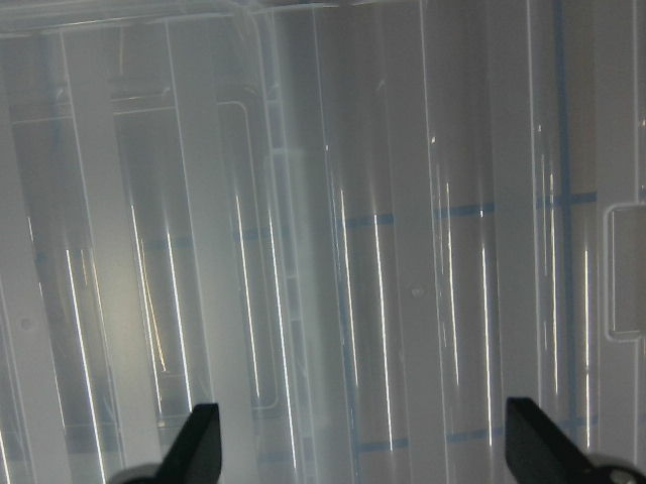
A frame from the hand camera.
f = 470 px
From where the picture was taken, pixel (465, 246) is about 46.9 cm away.
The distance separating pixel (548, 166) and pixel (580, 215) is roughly 6.0 cm.
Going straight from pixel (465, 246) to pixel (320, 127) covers 18.6 cm.
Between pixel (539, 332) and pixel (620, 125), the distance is 22.0 cm.
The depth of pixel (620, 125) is 45.8 cm.
